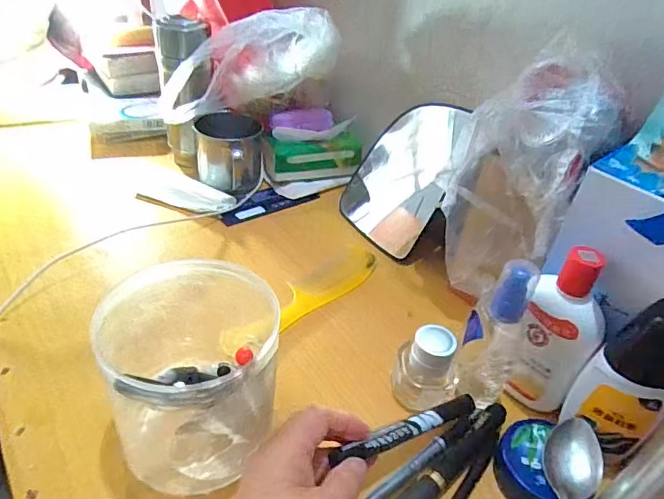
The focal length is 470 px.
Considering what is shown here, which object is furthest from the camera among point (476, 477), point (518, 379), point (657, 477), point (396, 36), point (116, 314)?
point (396, 36)

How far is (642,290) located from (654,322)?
0.032 m

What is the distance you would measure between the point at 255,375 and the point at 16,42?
1040 millimetres

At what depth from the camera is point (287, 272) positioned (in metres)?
0.524

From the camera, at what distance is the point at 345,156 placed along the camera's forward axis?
0.654m

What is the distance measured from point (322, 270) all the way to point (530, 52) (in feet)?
0.980

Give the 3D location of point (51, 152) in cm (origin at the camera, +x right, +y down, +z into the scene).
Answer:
(-40.1, -13.9, 67.9)

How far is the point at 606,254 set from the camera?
1.142 ft

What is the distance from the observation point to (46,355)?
0.408 meters

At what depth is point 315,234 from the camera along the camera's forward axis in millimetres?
584

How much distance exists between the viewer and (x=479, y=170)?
1.404ft

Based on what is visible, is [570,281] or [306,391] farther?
[306,391]

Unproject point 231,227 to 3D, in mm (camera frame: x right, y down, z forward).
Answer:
(-123, -27, 580)

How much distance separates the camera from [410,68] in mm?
578

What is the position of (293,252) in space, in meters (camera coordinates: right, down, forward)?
(-0.045, 0.003, 0.555)

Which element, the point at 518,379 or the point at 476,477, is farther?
the point at 518,379

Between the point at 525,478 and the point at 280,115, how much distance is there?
508 mm

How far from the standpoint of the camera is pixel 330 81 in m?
0.703

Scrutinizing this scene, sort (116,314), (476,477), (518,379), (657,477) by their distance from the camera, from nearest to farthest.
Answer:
(657,477), (116,314), (476,477), (518,379)

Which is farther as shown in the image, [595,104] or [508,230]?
[508,230]

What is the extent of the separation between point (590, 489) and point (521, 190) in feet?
0.740

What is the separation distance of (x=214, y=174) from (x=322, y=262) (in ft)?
0.645

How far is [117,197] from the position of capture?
0.610 meters
